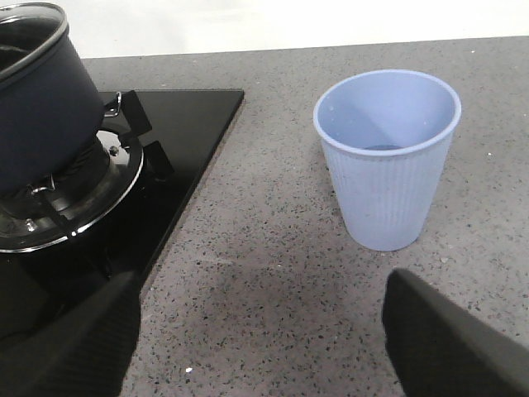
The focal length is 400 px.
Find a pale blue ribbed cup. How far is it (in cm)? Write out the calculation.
Position in the image: (384, 123)
Edge pixels: (348, 230), (401, 70)
Span in pixels = sqrt((401 - 348)^2 + (230 - 70)^2) = 169 px
True span: about 11.4 cm
Distance = focal length * true span / span in pixels = 400 * 11.4 / 169 = 27.0 cm
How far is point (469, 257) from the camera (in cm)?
27.8
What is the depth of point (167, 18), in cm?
55.8
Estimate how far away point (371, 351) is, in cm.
24.8
